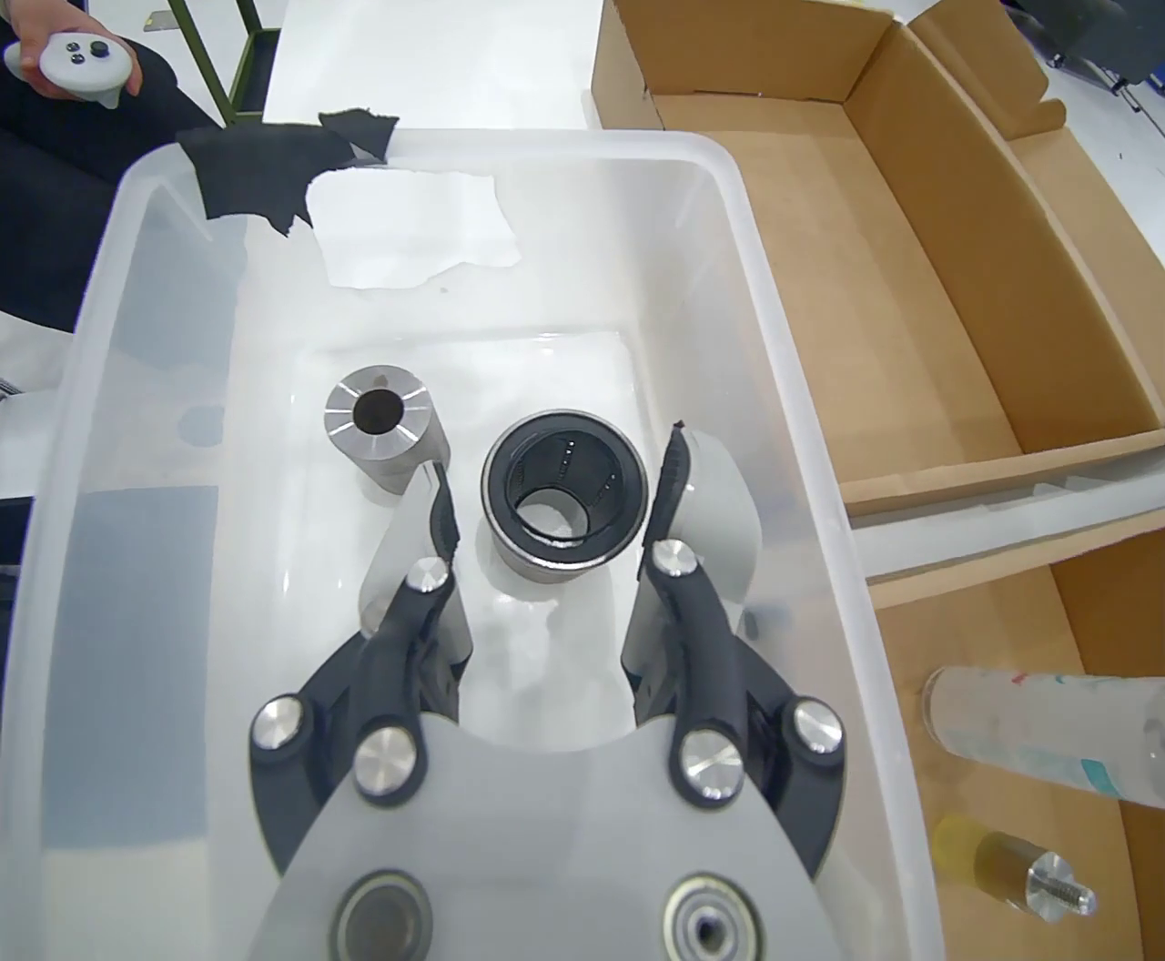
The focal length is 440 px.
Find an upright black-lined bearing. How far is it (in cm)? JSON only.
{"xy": [565, 499], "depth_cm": 18.9}
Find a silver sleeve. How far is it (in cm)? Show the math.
Location: (380, 438)
Edges: (343, 453), (432, 399)
Size in pixels = √((432 - 343)² + (453 - 399)²) = 104 px
True size ≈ 3.6 cm
Depth = focal length · true size / size in pixels = 440 · 3.6 / 104 = 15.2 cm
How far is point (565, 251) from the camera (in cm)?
18.3
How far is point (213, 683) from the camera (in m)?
0.168
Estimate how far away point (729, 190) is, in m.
0.142
